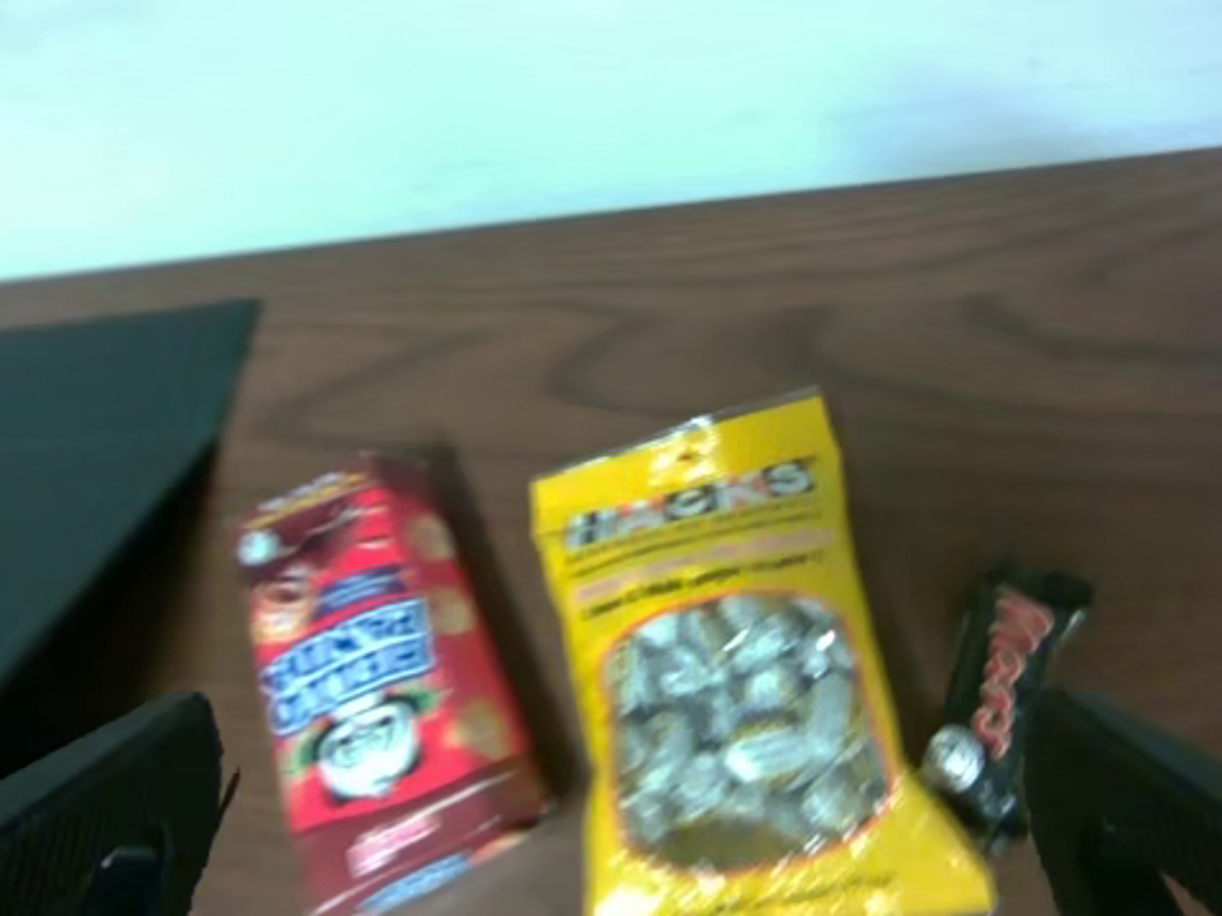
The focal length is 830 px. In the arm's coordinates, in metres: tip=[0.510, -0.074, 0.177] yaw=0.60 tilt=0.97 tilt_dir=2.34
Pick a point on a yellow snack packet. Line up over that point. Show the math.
Yellow snack packet: pixel (761, 810)
Where the gripper would land: (745, 857)
Offset right in the picture: about 0.006 m
Offset up in the picture: about 0.012 m
Picture right, in the arm's axes = (cos(yaw), sin(yaw)) = (cos(0.60), sin(0.60)) = (0.825, 0.565)
Picture up, in the arm's axes = (-sin(yaw), cos(yaw)) = (-0.565, 0.825)
Move = offset right * picture right + offset up * picture up = 0.006 * (0.825, 0.565) + 0.012 * (-0.565, 0.825) = (-0.002, 0.013) m
Goal = tip + move = (0.510, -0.074) + (-0.002, 0.013) = (0.508, -0.061) m
Length of the move = sqrt((-0.002)^2 + 0.013^2) = 0.013 m
Lined up before moving (within 0.02 m)? 0.013 < 0.02, so yes
